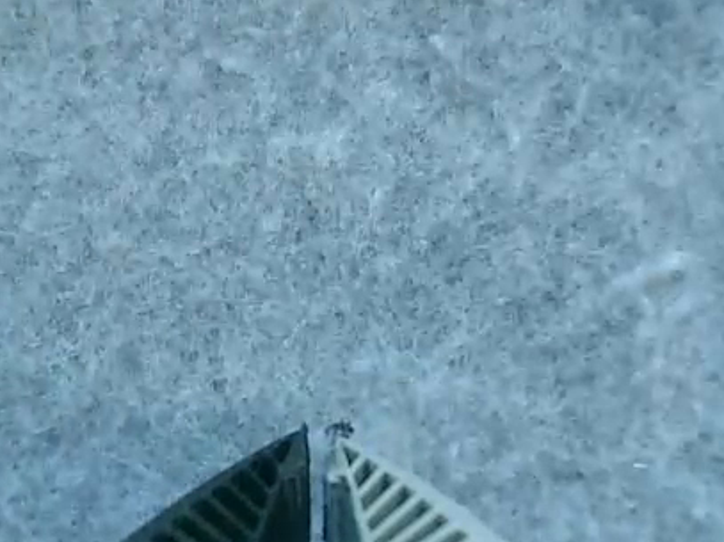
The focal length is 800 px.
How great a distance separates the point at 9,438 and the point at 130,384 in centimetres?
2.7

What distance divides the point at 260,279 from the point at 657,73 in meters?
0.075

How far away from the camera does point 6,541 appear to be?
14.7 cm

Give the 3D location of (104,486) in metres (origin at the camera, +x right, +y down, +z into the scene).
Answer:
(-0.048, 0.040, 0.145)

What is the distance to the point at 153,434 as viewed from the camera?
144 millimetres

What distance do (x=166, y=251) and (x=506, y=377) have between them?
0.066 meters

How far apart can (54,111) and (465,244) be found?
0.281 feet

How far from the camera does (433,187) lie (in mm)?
140

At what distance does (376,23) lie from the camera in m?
0.147

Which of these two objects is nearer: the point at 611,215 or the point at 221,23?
the point at 611,215

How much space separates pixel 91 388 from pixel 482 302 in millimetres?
74

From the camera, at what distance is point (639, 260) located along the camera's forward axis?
5.20 inches

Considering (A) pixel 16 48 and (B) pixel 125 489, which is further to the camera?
(A) pixel 16 48

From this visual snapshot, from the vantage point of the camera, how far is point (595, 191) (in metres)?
0.135

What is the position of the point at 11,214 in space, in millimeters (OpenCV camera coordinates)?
(-69, -11, 158)

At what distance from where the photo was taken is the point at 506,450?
0.429 feet

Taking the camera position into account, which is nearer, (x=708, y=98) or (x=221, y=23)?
(x=708, y=98)

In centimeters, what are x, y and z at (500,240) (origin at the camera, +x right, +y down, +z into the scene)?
(2.3, -0.5, 13.7)

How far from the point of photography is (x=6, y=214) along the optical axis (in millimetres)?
158

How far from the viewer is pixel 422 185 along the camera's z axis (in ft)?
0.462
